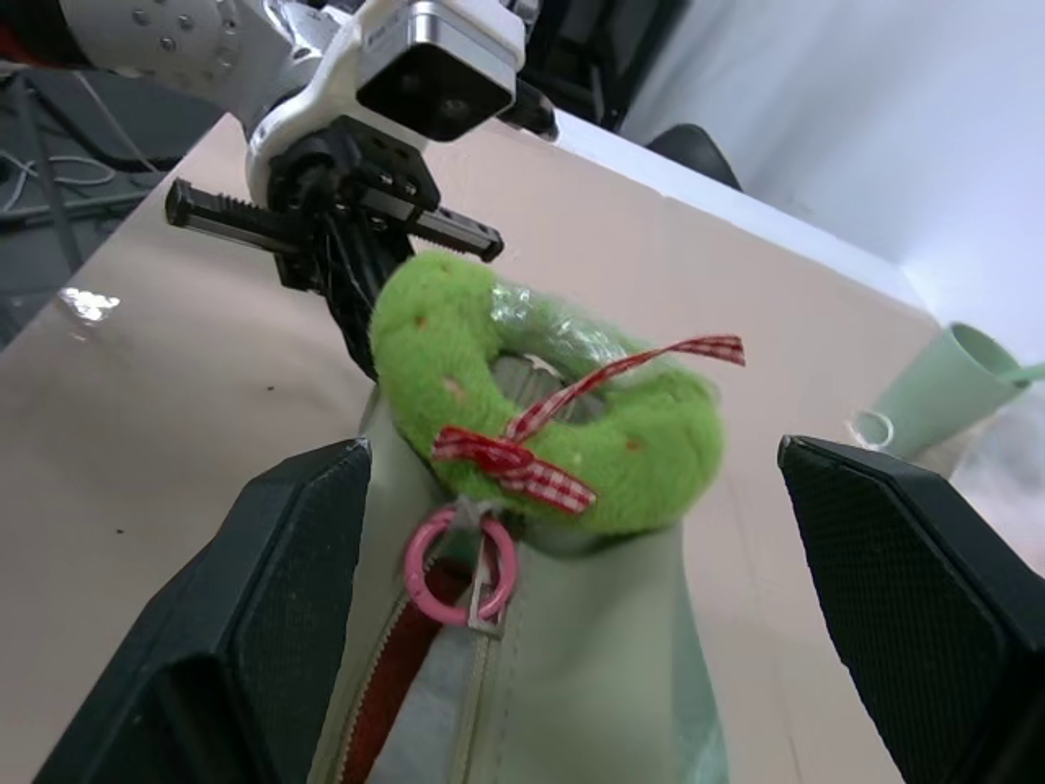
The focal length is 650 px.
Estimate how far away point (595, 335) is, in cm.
16.2
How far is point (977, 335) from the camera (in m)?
0.494
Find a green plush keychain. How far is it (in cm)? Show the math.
Position in the image: (626, 472)
Edges: (373, 350), (721, 452)
Size in pixels = √((721 - 373)² + (452 - 350)²) = 363 px
Physical size ≈ 8.7 cm
Distance from the camera = focal length · physical size / size in pixels = 650 · 8.7 / 363 = 15.6 cm
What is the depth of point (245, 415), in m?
0.299
